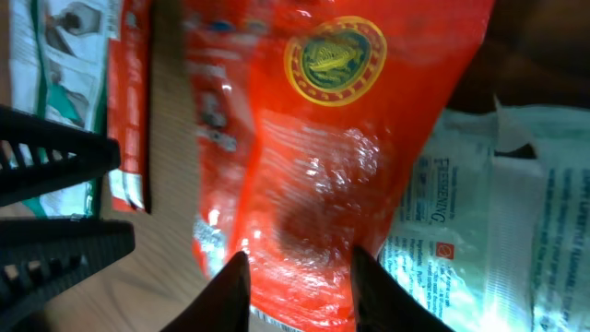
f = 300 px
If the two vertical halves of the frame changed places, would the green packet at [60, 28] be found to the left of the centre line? No
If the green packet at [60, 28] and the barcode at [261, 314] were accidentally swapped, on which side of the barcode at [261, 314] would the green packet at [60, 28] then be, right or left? Right
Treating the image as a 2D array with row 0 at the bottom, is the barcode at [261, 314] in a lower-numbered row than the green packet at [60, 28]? Yes
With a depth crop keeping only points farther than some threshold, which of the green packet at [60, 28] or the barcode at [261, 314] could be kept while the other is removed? The green packet
